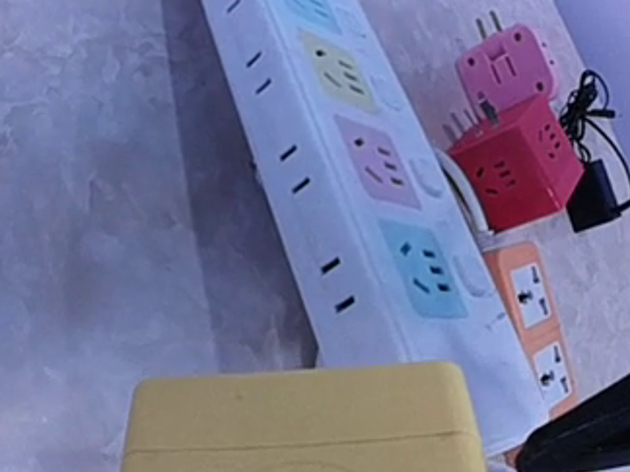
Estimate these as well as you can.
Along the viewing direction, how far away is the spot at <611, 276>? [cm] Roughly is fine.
54
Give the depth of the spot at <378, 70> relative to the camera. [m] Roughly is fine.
0.29
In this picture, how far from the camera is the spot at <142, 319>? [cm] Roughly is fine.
26
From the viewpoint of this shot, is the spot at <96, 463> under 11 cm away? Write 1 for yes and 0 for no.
0
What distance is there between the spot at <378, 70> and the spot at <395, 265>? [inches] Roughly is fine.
4
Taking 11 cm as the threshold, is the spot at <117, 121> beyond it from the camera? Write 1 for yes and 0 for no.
1
